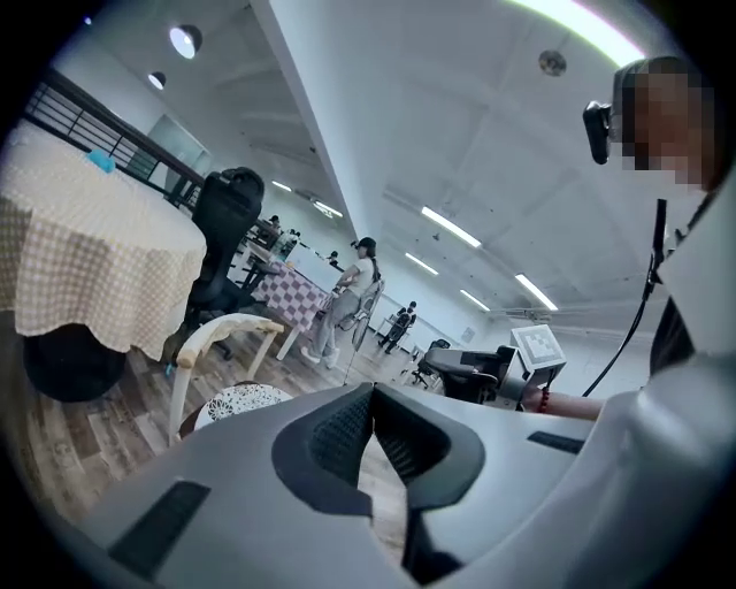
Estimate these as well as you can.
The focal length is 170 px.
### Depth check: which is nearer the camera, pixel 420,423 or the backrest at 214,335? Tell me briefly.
Pixel 420,423 sits closer.

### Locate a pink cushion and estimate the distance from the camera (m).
This photo doesn't show any pink cushion.

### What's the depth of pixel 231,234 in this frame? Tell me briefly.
Pixel 231,234 sits about 0.666 m away.

